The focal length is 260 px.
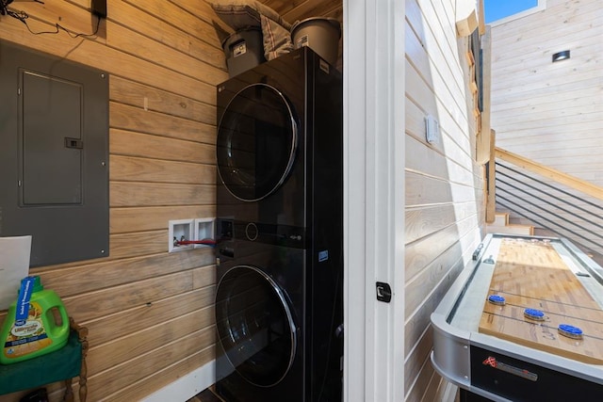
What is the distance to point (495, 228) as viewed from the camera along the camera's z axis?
3.56 metres

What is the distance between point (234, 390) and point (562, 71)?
545 cm

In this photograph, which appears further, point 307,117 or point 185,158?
point 185,158

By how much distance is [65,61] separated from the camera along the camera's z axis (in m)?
1.00

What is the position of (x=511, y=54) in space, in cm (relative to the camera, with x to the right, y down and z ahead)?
(328, -230, 408)

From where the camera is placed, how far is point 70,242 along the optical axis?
1.01 metres

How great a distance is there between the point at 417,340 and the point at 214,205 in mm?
1216

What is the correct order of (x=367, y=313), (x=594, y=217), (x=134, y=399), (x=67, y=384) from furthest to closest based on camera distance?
(x=594, y=217), (x=134, y=399), (x=67, y=384), (x=367, y=313)

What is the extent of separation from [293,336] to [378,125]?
2.87 feet

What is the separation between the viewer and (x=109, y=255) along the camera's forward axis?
44.3 inches

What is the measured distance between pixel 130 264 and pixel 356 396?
1.08 metres

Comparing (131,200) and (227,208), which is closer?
(131,200)

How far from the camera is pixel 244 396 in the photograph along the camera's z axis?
51.7 inches

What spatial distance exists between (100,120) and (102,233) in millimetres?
466

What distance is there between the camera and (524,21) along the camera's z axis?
397 centimetres

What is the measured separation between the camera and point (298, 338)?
1070 mm

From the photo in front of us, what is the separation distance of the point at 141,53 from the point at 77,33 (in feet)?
0.77

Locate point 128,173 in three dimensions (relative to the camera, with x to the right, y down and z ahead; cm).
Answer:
(-78, -12, 118)

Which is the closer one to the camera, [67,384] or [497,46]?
[67,384]

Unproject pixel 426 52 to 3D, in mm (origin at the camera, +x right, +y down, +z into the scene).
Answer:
(494, -590, 1034)

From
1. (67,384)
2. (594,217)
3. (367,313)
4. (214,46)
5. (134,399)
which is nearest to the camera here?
(367,313)

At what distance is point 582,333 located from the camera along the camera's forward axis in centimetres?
77

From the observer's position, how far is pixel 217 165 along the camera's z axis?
4.90ft
